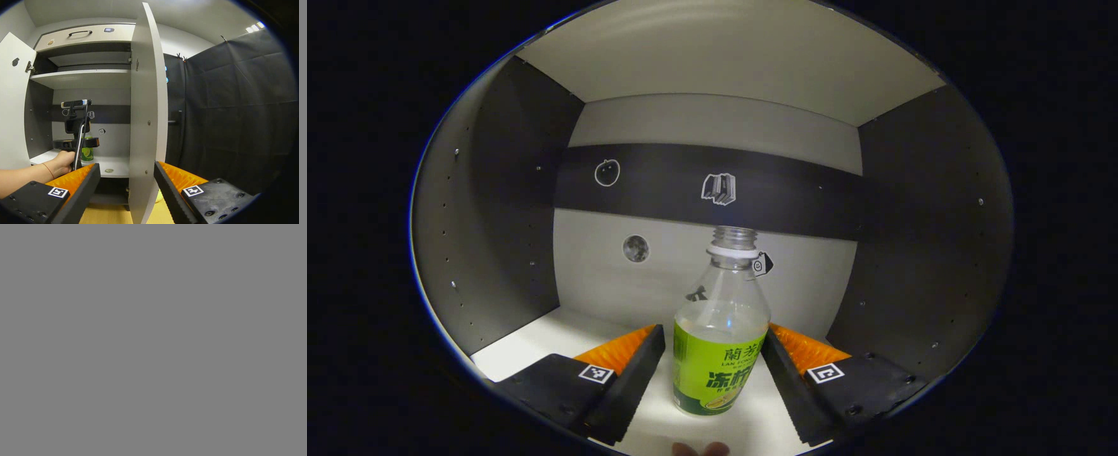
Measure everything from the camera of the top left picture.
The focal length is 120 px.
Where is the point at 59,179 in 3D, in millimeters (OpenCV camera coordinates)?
(-83, 78, 70)

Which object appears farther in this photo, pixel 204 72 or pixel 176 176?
pixel 204 72

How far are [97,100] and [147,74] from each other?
0.56 m

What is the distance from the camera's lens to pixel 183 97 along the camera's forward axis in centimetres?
124.0

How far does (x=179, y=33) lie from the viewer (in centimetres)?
155.0

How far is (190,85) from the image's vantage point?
122.6cm

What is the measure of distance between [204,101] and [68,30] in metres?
1.20

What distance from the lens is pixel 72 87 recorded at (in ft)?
1.91

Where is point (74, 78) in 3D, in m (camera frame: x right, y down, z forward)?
(-0.331, -0.177, 0.431)

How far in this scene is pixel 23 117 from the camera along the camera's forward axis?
27.7 cm

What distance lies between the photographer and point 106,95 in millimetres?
683

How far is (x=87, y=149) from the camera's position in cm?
46.7

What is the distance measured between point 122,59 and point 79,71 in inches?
11.76

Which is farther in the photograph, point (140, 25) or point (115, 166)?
point (115, 166)

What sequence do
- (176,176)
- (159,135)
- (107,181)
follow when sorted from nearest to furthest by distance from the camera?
(176,176), (159,135), (107,181)

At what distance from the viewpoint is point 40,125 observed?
1.378 feet

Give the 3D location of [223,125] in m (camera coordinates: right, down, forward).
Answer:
(0.626, 0.124, 0.838)

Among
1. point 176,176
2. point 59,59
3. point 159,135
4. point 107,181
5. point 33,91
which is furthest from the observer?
point 107,181

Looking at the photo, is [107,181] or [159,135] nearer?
[159,135]

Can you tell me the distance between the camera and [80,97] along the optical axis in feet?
2.08

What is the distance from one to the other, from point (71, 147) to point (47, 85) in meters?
0.52

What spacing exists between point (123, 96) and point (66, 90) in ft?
1.25

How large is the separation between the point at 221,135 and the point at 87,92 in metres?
1.07
